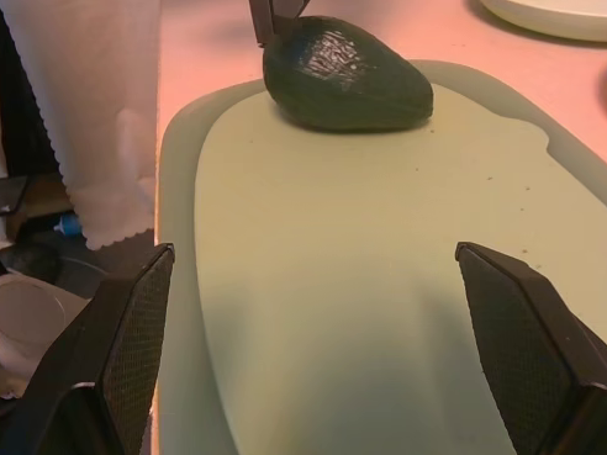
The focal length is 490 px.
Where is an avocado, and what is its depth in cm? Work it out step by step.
Pixel: (333, 77)
Edge pixels: (264, 73), (422, 73)
Apparent size = 422 - 264 = 158 px
Real size ~ 7.8 cm
Distance from the camera = focal length * real size / apparent size = 490 * 7.8 / 158 = 24.2 cm
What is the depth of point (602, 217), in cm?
19.9
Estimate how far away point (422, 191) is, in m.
0.217
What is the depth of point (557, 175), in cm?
21.9
